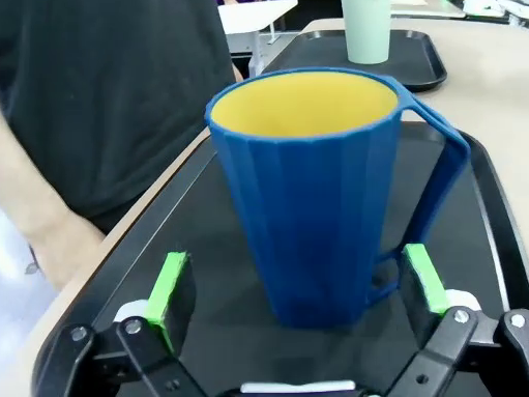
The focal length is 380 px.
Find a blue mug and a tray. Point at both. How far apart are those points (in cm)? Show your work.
Blue mug: pixel (298, 150), depth ≈ 11.4 cm
Tray: pixel (415, 64), depth ≈ 55.0 cm
Difference in the image plane ≈ 23.0 cm
Depth difference = 55.0 - 11.4 = 43.6 cm
Total distance = sqrt(difference in the image plane^2 + depth difference^2) = sqrt(23.0^2 + 43.6^2) = 49.3 cm
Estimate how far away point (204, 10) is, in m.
0.46
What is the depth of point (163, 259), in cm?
23.1
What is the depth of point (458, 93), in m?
0.44
